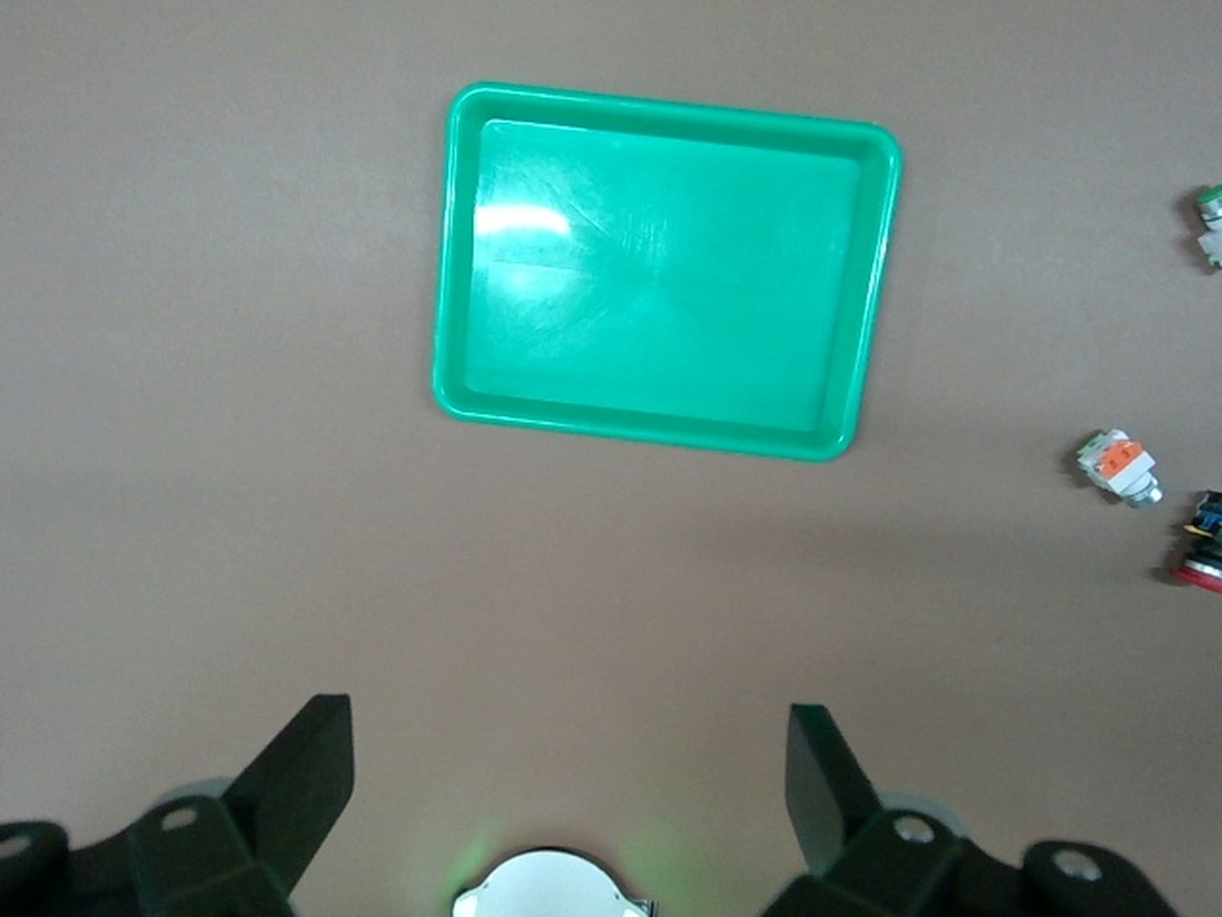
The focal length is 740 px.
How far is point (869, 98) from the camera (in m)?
0.55
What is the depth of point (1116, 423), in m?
0.60
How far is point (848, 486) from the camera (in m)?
0.62
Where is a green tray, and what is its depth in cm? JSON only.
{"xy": [663, 266], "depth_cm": 58.3}
